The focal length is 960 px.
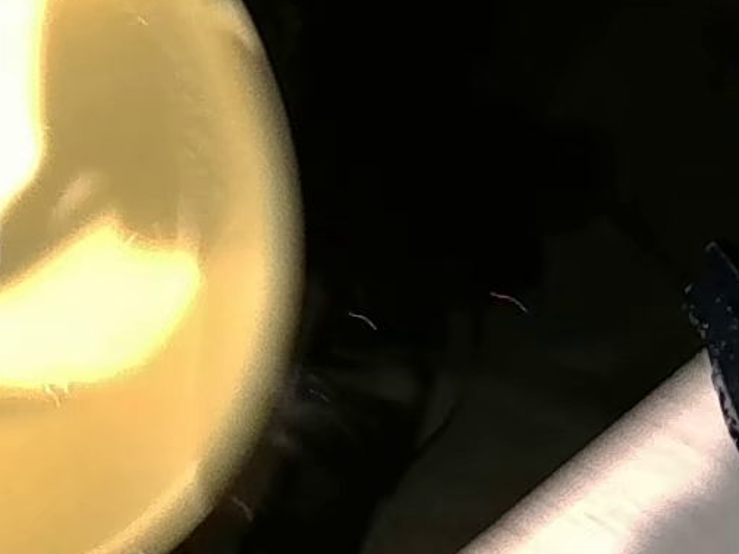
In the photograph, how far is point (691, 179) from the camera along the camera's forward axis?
166mm

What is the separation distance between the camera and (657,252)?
0.170 meters

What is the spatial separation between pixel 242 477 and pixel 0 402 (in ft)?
0.163

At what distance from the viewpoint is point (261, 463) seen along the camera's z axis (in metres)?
0.183

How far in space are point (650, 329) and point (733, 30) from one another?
5.2 cm

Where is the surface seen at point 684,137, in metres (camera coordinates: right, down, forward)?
(0.051, -0.023, 0.163)

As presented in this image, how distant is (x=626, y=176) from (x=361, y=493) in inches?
3.00

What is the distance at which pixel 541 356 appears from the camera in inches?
6.94

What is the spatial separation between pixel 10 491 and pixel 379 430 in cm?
7.0

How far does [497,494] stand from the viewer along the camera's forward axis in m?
0.186

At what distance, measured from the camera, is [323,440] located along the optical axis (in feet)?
0.596

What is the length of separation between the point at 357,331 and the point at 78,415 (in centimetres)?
5.5

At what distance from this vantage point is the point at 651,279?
172 mm

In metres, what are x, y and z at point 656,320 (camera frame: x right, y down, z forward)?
(0.049, 0.008, 0.174)

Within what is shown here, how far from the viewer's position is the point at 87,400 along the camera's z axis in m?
0.177

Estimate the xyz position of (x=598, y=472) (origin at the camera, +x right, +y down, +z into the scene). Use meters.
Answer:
(0.042, 0.037, 0.185)

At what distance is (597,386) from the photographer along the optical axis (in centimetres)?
17.8

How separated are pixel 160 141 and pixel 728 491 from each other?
0.124m
